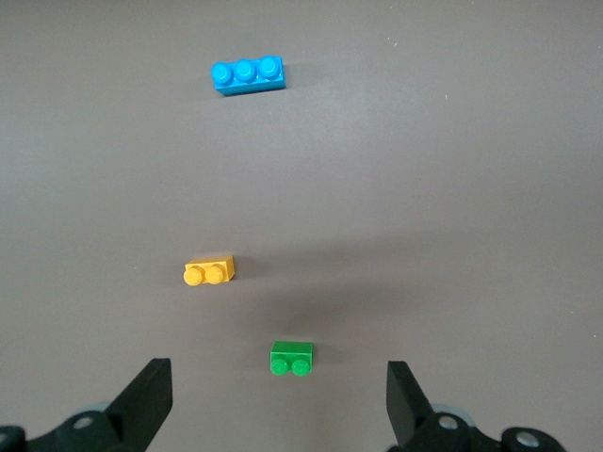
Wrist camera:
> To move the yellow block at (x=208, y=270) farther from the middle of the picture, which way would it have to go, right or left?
left
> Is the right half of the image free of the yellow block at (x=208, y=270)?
yes
